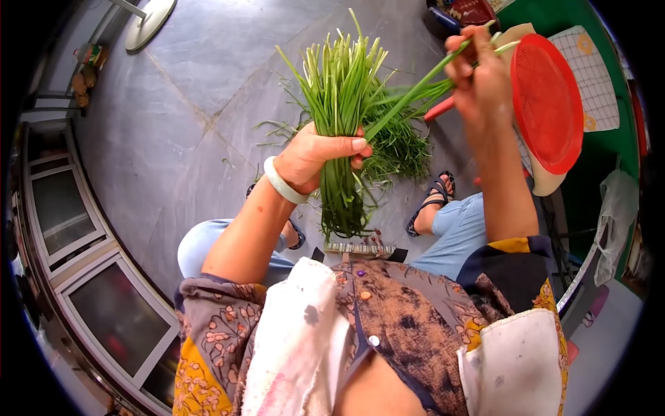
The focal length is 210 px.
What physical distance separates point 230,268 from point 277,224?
0.086 metres

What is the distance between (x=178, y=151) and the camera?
67.8 cm

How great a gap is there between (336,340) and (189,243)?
26.6cm

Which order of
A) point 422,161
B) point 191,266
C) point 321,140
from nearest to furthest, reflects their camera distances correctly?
1. point 321,140
2. point 191,266
3. point 422,161

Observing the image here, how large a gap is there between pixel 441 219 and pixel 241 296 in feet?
1.552

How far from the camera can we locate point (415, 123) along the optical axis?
0.648 metres

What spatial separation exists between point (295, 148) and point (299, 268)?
0.447 ft

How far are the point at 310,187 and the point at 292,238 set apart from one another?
457 mm

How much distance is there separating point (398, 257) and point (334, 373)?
322 mm

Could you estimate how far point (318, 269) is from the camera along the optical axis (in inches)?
7.92

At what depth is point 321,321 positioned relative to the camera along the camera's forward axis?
0.161 metres

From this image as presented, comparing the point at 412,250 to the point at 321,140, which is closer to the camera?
the point at 321,140

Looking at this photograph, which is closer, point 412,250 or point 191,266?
point 191,266

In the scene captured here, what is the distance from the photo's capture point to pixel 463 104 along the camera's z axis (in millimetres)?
187

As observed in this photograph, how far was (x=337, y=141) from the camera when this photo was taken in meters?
0.232

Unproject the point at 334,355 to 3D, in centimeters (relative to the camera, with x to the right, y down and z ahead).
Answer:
(0.4, 13.1, 14.9)

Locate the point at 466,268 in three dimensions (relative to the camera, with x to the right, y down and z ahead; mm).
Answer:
(200, 95, 256)

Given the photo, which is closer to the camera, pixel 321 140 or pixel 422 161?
pixel 321 140

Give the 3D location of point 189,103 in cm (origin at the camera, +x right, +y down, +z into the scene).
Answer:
(-55.4, -38.9, 63.1)

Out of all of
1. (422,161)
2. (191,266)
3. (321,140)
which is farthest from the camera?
(422,161)

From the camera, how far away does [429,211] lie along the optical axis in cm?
64.3

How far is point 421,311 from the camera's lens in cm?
18.7

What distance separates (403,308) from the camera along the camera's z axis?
0.198 m
